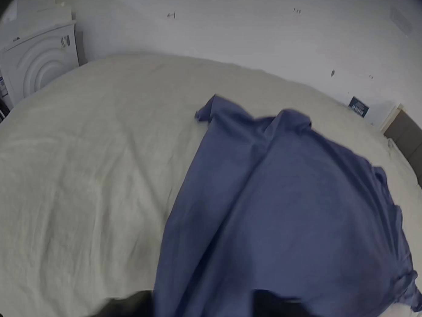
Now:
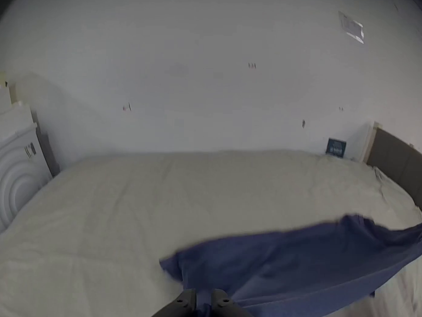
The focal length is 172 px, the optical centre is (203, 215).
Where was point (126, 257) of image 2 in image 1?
[160, 91]
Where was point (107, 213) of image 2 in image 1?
[144, 73]
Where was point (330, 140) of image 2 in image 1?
[354, 98]
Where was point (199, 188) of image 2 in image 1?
[230, 76]
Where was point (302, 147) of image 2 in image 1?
[326, 93]
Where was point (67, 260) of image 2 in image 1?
[99, 93]
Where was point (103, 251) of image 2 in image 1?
[138, 87]
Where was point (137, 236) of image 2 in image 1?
[172, 83]
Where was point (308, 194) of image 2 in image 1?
[323, 112]
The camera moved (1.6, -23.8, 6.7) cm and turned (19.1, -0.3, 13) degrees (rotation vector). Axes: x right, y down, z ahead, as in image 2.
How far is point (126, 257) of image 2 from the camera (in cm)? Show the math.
Same point in image 1: (160, 91)
Lens distortion: too large to triangulate
Estimated depth ≈ 35.0 cm
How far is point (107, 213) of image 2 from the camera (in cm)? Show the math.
Same point in image 1: (144, 73)
Lens distortion: too large to triangulate
Estimated depth ≈ 46.0 cm
